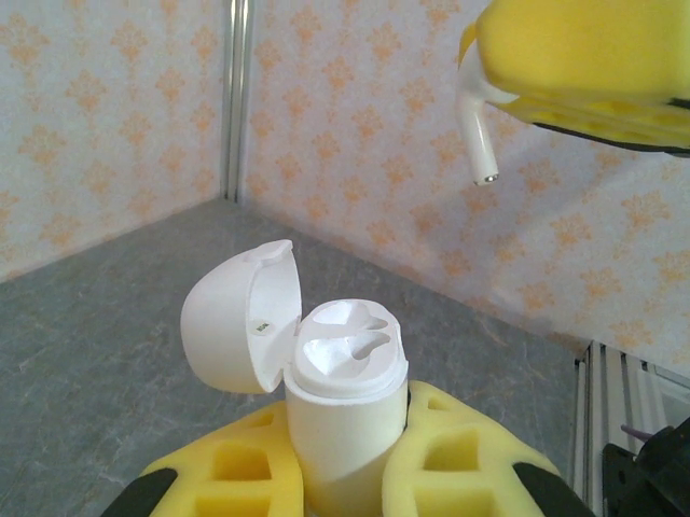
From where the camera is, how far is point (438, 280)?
30.08 inches

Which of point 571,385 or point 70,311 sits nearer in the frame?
point 70,311

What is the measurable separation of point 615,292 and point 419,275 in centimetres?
30.5

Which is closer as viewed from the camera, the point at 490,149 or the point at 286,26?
the point at 490,149

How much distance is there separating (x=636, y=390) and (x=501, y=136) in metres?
0.41

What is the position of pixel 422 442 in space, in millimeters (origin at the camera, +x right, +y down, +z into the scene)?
(13, 29, 67)

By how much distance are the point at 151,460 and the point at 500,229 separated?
0.57m

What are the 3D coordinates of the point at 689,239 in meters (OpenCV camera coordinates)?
(0.467, -0.027, 0.560)

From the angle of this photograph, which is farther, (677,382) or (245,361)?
(677,382)

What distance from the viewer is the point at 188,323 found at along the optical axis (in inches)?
2.58

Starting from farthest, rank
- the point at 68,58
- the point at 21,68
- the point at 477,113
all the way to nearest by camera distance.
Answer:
the point at 68,58 → the point at 21,68 → the point at 477,113

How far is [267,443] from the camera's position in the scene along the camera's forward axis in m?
0.07

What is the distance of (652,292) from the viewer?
606mm

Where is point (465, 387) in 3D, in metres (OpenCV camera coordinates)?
(0.160, 0.163, 0.538)

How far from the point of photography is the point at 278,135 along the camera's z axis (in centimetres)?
80.3

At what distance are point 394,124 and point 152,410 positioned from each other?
1.755 feet

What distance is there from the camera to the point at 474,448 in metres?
0.07

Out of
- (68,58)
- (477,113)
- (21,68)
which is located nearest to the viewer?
(477,113)

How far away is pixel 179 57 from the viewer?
2.212ft

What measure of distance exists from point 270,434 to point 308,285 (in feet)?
1.92

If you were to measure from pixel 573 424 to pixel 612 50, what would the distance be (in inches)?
22.09

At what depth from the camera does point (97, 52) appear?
56.1 centimetres

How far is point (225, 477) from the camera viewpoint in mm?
69
